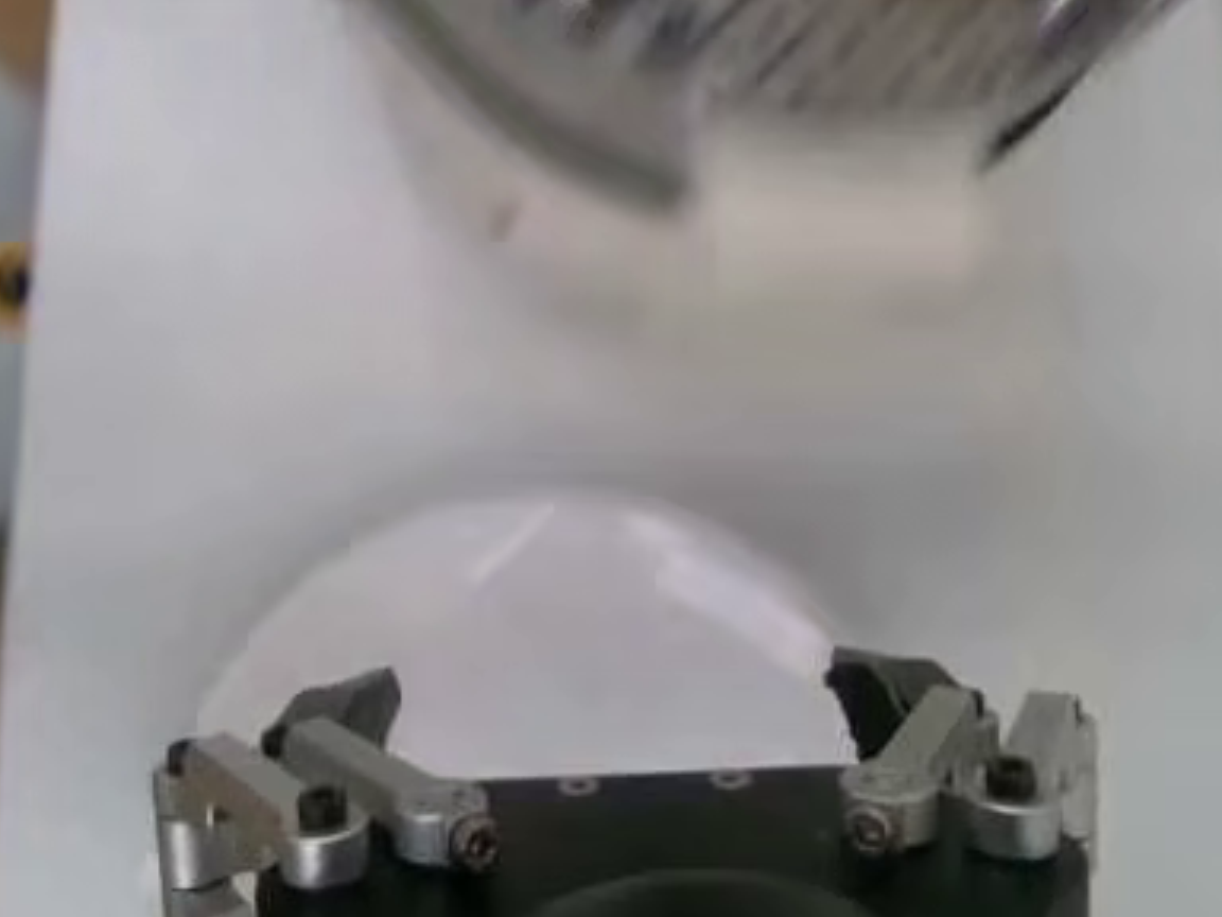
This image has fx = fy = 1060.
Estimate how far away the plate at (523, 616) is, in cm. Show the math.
Actual span ≈ 24.5 cm
Edge pixels: (243, 647), (819, 626)
Apparent span = sqrt((819 - 243)^2 + (647 - 626)^2) = 576 px
Depth = focal length * actual span / apparent span = 1060 * 24.5 / 576 = 45.1 cm
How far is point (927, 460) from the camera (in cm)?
50.8
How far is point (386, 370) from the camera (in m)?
0.48
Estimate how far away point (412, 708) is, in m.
0.45
